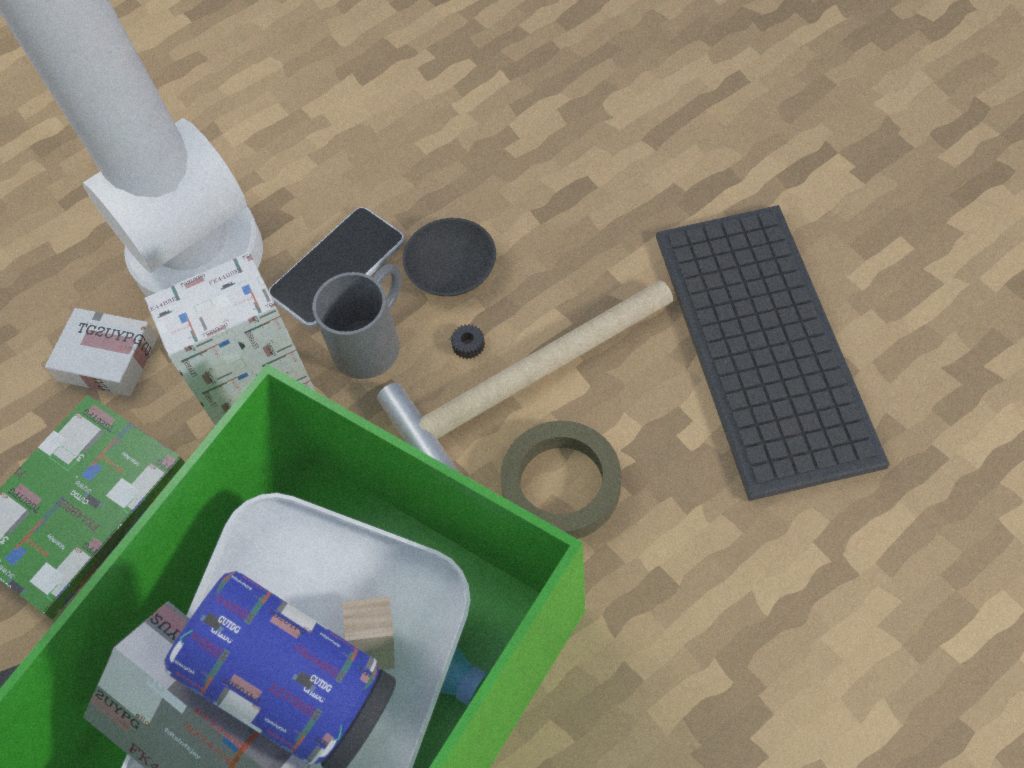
Relative to the camera, the hammer located at (514, 375) sits at a depth of 106.1 centimetres.
From where the picture was taken, the mug located at (353, 312) is about 111.2 centimetres away.
Looking through the camera, the spot at pixel (200, 425) is about 108.7 centimetres away.
The phone located at (335, 256) has a depth from the camera of 116.3 centimetres.
Ranking the spot at pixel (277, 676) and the spot at pixel (478, 243) by depth, the farther comes out as the spot at pixel (478, 243).
From the viewpoint of this photo, the book located at (77, 502) is 103.5 centimetres away.
Between the spot at pixel (317, 37) and the spot at pixel (378, 641), the lens is nearest to the spot at pixel (378, 641).
The camera sees the spot at pixel (206, 397) at a depth of 100.5 centimetres.
